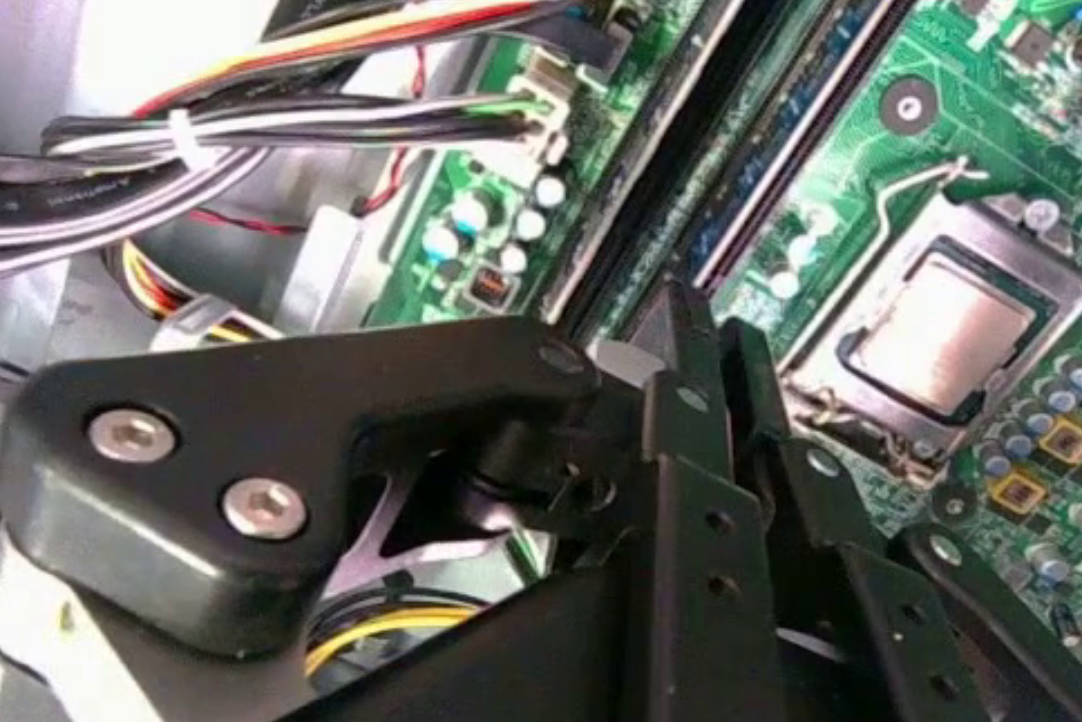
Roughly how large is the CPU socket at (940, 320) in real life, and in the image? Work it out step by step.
Physical span ~ 6.4 cm
Edge pixels: (838, 436), (1023, 229)
Apparent span = sqrt((1023 - 838)**2 + (436 - 229)**2) = 278 px
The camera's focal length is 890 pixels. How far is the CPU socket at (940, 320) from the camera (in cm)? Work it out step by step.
Distance = focal length * physical span / apparent span = 890 * 6.4 / 278 = 20.5 cm
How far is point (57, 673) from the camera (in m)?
0.08
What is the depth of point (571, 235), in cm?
19.1
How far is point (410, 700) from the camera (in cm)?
6.8
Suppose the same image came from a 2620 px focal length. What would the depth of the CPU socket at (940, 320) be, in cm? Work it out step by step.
Distance = focal length * physical span / apparent span = 2620 * 6.4 / 278 = 60.3 cm
